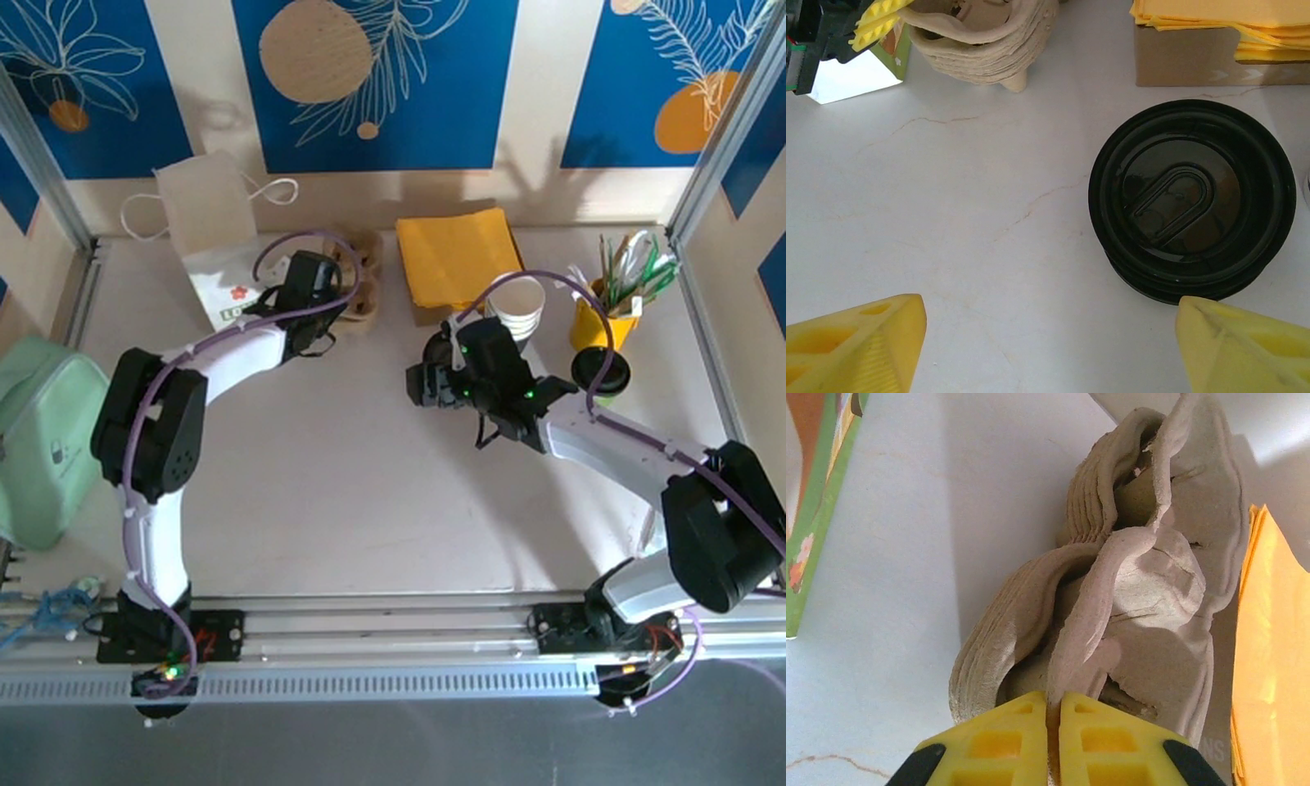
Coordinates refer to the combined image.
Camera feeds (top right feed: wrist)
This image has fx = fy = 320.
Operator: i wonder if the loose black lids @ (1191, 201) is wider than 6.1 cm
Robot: yes
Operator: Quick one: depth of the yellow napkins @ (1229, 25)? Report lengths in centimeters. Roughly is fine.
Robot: about 19 cm
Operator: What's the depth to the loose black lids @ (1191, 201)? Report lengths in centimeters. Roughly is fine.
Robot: about 16 cm
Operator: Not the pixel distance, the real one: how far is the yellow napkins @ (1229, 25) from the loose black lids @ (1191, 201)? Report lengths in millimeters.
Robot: about 113 mm
